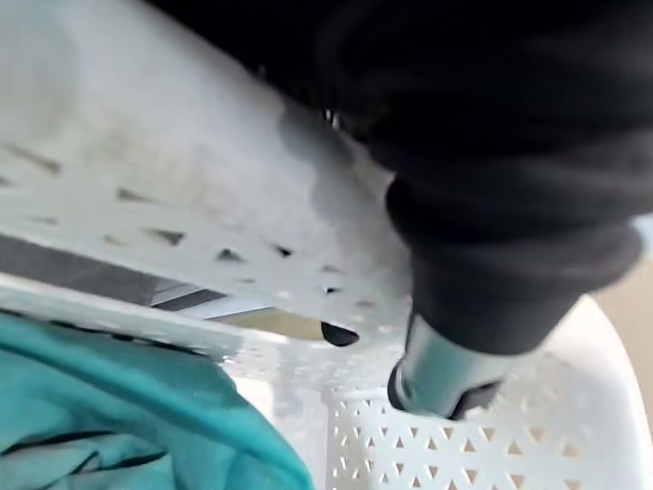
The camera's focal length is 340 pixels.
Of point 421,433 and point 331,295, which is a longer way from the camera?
point 421,433
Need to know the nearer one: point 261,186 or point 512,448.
point 261,186
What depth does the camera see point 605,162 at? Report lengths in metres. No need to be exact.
0.04 meters
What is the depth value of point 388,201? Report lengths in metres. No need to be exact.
0.06 meters
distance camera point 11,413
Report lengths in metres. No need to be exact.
0.13 meters
